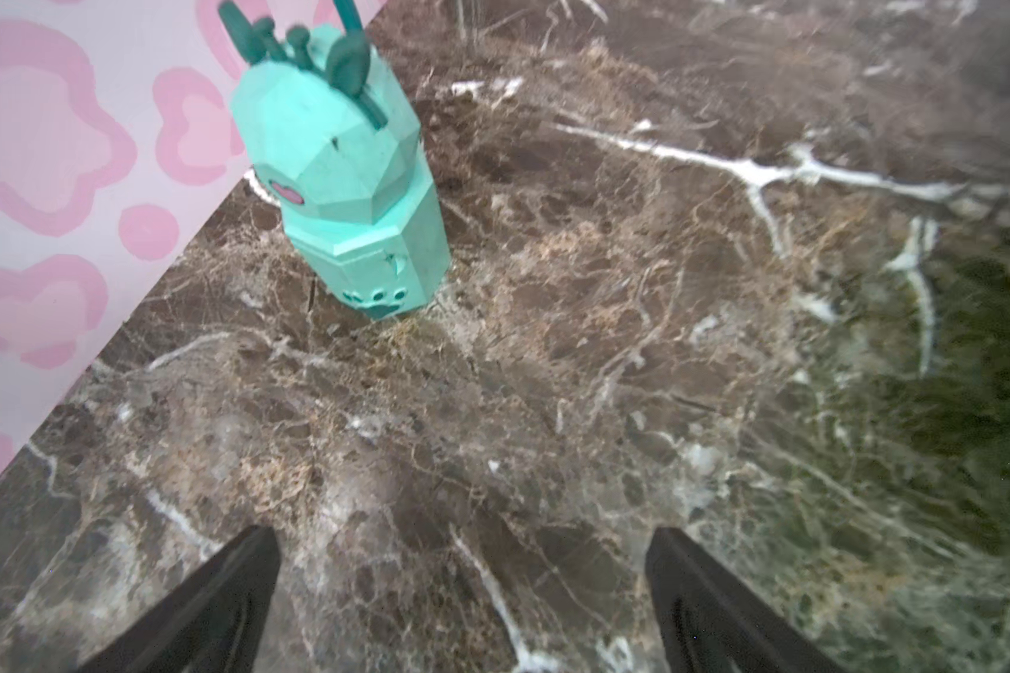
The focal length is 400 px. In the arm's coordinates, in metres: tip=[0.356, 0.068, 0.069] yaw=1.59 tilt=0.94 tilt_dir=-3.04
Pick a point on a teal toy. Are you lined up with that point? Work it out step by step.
Teal toy: at (348, 173)
Where the gripper would land if lowered vertically: (478, 542)
Error right in the picture ≈ -0.030 m
Error up in the picture ≈ 0.092 m
Picture right, in the arm's axes = (cos(yaw), sin(yaw)) = (cos(1.59), sin(1.59)) = (-0.019, 1.000)
Picture up, in the arm's axes = (-sin(yaw), cos(yaw)) = (-1.000, -0.019)
Move = error right × picture right + error up × picture up = -0.030 × (-0.019, 1.000) + 0.092 × (-1.000, -0.019) = (-0.091, -0.032) m
Target = tip + move = (0.356, 0.068) + (-0.091, -0.032) = (0.265, 0.036) m
Distance to move = √((-0.091)² + (-0.032)²) = 0.096 m
Lined up (within 0.02 m)? 0.096 ≥ 0.02, so no
